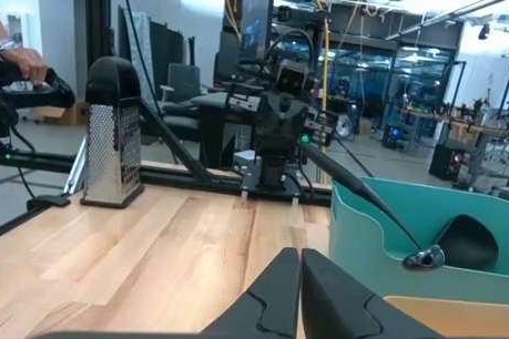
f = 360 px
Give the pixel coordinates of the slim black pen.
There isn't a slim black pen in this view.
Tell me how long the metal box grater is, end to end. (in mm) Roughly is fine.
Somewhere around 248 mm.
